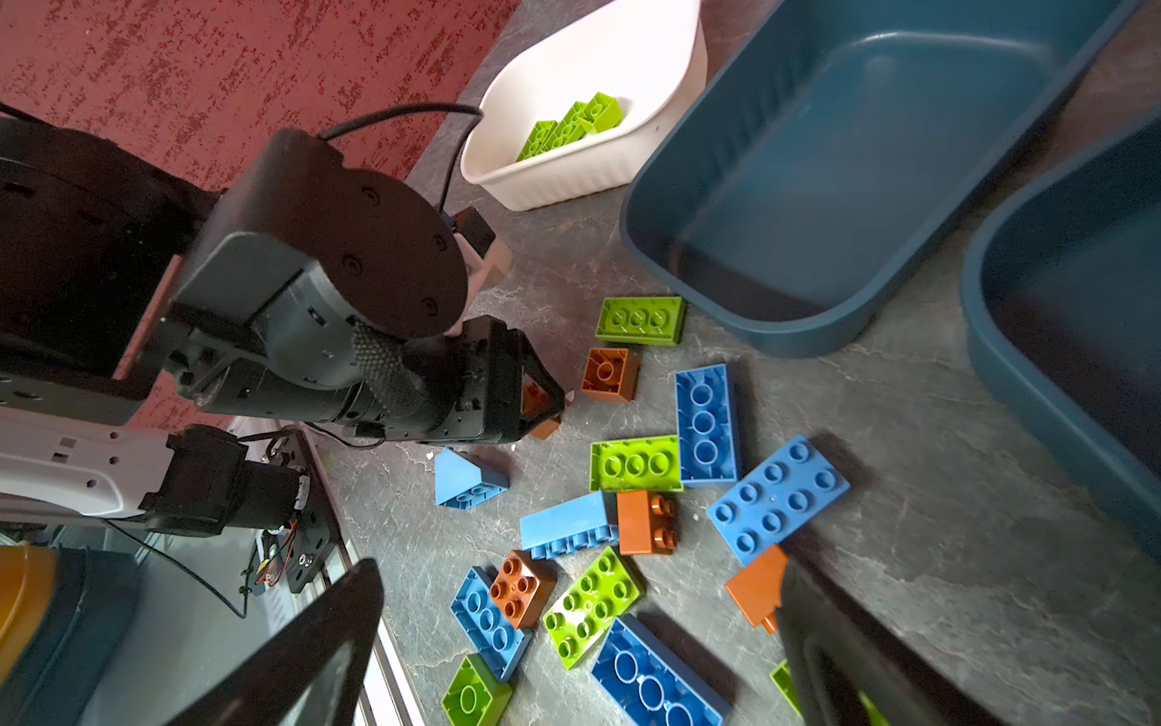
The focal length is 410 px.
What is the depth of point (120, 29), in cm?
45.4
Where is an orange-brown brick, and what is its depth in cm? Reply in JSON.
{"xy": [756, 585], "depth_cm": 18.7}
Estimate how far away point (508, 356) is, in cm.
24.0
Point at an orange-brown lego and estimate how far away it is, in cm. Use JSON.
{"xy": [522, 588], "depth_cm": 26.1}
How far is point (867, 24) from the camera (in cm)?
27.9
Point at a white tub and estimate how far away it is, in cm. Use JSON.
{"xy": [630, 51], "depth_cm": 40.7}
